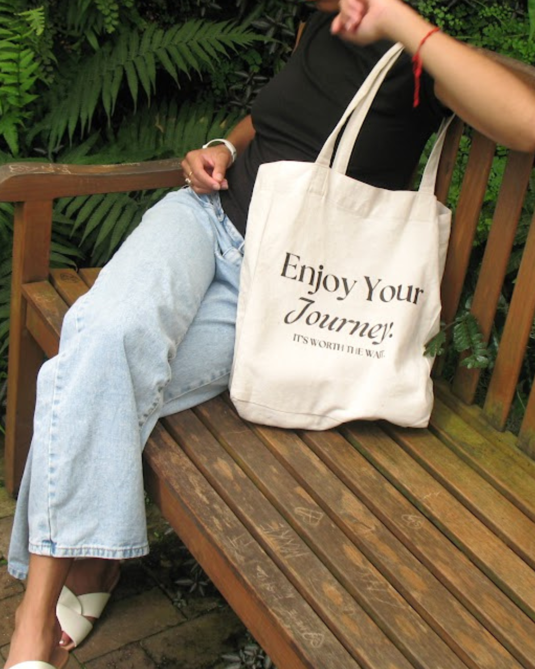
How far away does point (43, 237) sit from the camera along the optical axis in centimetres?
268

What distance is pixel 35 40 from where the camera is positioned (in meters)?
3.28

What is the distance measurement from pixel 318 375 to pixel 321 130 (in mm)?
614

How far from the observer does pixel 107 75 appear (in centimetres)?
341

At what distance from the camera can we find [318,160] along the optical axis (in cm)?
207

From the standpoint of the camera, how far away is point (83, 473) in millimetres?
2076

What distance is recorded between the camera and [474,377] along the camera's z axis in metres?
2.39

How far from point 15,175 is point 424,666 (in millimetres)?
1650

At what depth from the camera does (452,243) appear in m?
2.38

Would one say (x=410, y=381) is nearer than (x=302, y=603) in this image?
No

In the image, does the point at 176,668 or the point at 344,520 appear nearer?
the point at 344,520

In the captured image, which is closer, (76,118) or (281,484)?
(281,484)

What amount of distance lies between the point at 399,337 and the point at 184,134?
5.31 ft

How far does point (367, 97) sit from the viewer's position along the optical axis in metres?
2.07

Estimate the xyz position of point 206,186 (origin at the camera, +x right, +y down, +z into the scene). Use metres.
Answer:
(-0.16, -0.39, 2.46)

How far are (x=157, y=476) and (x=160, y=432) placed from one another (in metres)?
0.12

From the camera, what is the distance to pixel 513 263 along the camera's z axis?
261 centimetres

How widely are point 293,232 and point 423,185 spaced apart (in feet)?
1.15

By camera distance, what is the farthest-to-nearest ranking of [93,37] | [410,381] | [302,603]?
[93,37], [410,381], [302,603]

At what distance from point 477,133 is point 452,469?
31.7 inches

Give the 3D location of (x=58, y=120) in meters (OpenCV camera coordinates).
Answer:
(-0.75, -0.77, 3.38)

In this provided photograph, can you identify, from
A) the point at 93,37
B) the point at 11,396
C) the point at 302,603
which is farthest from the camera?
the point at 93,37

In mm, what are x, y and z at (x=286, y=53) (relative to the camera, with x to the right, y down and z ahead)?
(73, -1080, 3604)
